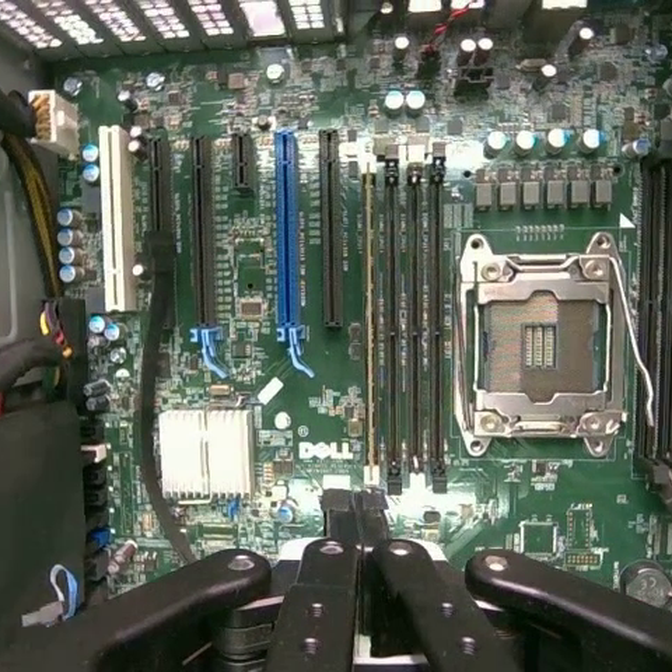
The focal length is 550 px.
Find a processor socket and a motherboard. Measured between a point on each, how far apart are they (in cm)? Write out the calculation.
Processor socket: at (539, 328), depth ≈ 25.3 cm
Motherboard: at (458, 259), depth ≈ 25.6 cm
Gap in the image plane ≈ 4.9 cm
Depth gap = 25.6 - 25.3 = 0.3 cm
Total distance = √(gap in the image plane² + depth gap²) = √(4.9² + 0.3²) = 4.9 cm
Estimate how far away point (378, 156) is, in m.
0.25
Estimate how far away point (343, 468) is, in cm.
26.9
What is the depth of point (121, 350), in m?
0.28
